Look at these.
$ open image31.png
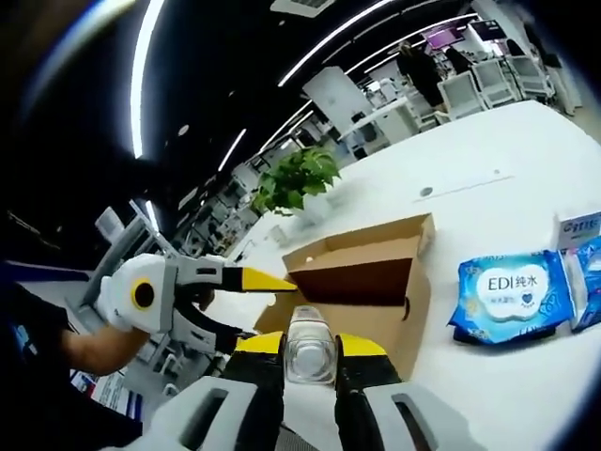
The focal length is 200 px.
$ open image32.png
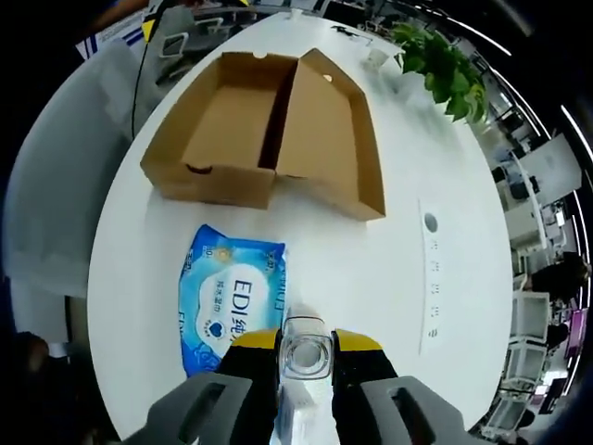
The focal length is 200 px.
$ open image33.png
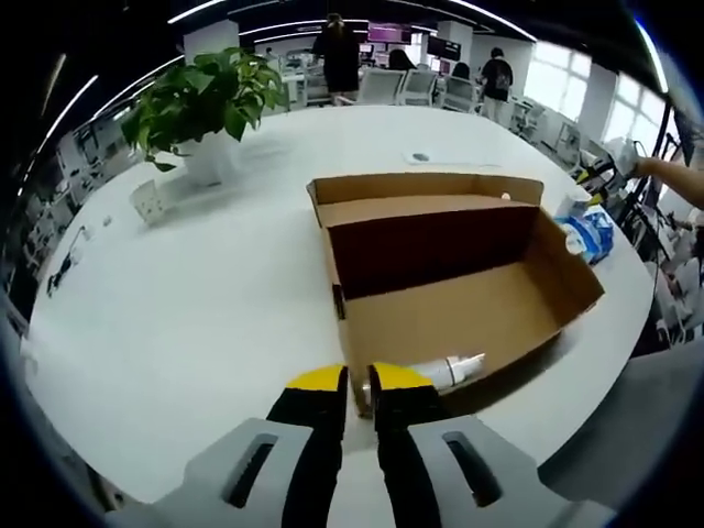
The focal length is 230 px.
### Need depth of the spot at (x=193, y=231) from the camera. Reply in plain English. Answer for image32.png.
About 22.3 centimeters from the camera.

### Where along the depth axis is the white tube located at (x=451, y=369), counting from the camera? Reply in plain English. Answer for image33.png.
17.7 centimeters.

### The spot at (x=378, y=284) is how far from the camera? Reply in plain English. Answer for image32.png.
Roughly 26.9 centimeters from the viewpoint.

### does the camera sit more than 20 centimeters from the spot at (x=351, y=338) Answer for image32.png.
nope

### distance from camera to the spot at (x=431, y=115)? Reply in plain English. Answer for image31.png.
Depth: 200.7 centimeters.

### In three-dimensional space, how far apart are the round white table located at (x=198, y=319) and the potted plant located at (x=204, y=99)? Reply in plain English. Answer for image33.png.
My estimate is 35.3 centimeters.

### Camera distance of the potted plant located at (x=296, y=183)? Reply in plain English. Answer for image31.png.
Roughly 68.7 centimeters from the viewpoint.

